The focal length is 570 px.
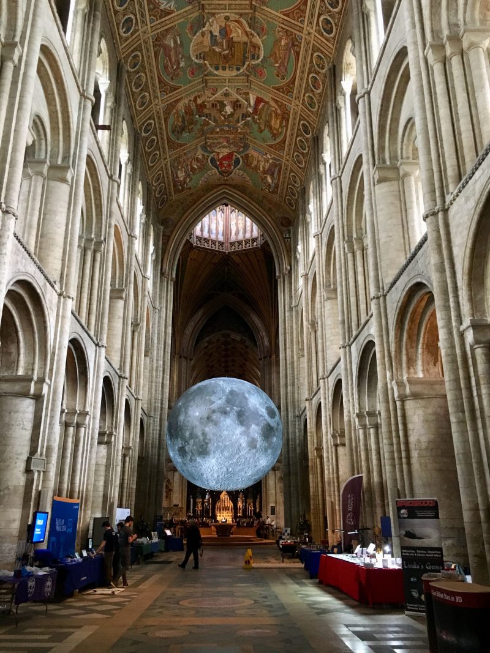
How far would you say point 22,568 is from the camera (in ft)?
23.5

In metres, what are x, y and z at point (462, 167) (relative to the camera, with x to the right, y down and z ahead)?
(3.22, -2.35, 8.43)

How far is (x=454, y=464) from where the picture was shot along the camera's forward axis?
10.1 meters

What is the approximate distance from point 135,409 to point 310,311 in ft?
24.4

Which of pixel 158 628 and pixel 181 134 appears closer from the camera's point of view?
pixel 158 628

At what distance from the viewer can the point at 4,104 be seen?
28.5 feet

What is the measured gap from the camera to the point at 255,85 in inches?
821

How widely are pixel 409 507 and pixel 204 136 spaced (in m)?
19.7

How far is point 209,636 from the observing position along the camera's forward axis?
5879 millimetres

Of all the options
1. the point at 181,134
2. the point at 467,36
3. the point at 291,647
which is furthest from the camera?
the point at 181,134

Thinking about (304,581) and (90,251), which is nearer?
(304,581)

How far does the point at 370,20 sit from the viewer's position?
13.9 meters

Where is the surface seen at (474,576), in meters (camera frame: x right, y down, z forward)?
(2.90, 3.16, 7.18)

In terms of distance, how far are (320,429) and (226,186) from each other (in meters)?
12.5

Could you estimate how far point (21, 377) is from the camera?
33.3 feet

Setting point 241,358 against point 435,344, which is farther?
point 241,358

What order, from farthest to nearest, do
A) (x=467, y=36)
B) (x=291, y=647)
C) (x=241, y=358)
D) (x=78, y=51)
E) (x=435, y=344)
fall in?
(x=241, y=358)
(x=78, y=51)
(x=435, y=344)
(x=467, y=36)
(x=291, y=647)

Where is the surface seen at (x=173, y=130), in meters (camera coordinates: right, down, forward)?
(-2.81, -7.71, 22.36)

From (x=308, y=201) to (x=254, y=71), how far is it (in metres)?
5.32

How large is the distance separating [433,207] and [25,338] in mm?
7393

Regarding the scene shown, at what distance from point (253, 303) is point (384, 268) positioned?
2602cm

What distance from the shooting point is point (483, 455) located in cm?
727

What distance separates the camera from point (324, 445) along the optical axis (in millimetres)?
18000
